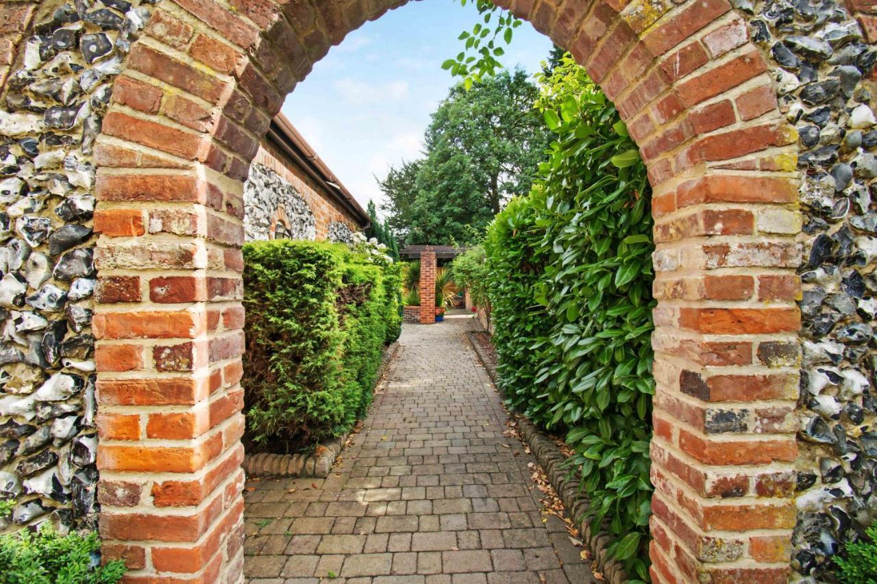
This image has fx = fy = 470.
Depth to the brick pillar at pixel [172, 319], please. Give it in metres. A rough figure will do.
0.89 m

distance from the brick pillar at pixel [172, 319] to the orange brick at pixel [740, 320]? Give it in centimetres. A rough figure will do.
105 cm

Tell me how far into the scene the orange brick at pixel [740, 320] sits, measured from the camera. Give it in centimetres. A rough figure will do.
87 cm

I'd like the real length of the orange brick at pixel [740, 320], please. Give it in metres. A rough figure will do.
0.22 m

